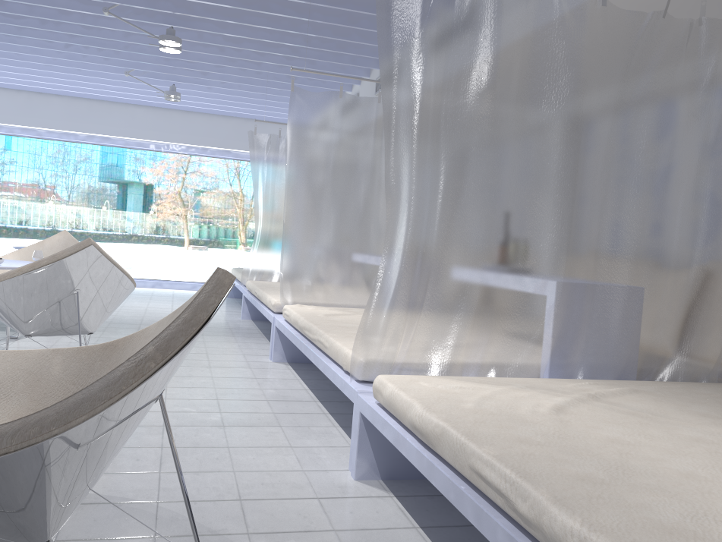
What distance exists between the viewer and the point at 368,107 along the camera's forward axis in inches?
184

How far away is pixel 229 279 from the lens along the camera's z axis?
4.92 feet

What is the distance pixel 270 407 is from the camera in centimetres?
332

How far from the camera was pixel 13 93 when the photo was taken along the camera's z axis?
28.1 ft

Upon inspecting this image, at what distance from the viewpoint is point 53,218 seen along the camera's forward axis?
10.4m

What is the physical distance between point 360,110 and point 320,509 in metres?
3.15

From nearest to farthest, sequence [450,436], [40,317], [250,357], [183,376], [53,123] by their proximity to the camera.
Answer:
1. [450,436]
2. [40,317]
3. [183,376]
4. [250,357]
5. [53,123]

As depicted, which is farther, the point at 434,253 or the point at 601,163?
the point at 601,163

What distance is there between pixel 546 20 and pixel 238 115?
7.24 meters

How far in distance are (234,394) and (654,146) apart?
2.32 m

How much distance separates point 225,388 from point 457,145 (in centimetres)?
194

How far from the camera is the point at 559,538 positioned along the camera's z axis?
3.79 feet

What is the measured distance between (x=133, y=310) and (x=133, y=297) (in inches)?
53.4

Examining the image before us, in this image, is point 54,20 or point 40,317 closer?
point 40,317

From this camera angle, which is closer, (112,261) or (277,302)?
(112,261)

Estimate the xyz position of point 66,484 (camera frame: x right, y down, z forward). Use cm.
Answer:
(-53, 39, 122)

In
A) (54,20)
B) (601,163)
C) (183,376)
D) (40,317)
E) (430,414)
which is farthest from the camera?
(54,20)

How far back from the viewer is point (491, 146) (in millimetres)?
2498

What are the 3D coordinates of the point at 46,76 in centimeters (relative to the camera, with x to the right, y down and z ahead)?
(-359, -223, 767)

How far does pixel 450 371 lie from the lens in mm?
2471

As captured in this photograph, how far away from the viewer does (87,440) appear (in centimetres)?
118

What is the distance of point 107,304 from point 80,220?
7451 mm

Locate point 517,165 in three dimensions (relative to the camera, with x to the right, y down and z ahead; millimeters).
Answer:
(593, -402, 2547)
